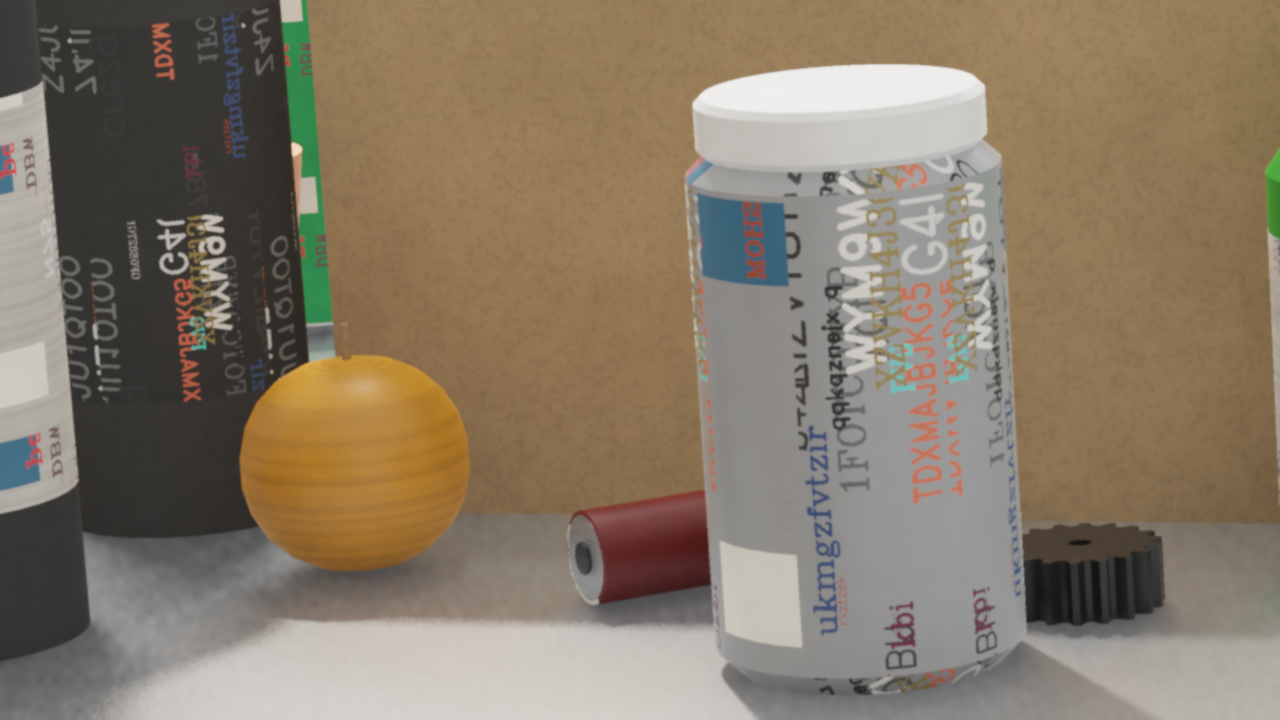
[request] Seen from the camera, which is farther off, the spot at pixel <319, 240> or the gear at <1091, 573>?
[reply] the spot at pixel <319, 240>
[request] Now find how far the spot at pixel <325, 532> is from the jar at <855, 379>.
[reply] 0.22 m
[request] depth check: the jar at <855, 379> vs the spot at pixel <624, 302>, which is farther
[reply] the spot at pixel <624, 302>
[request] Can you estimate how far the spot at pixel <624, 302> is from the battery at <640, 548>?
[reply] 0.12 m
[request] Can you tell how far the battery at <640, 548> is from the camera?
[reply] 1.50 m
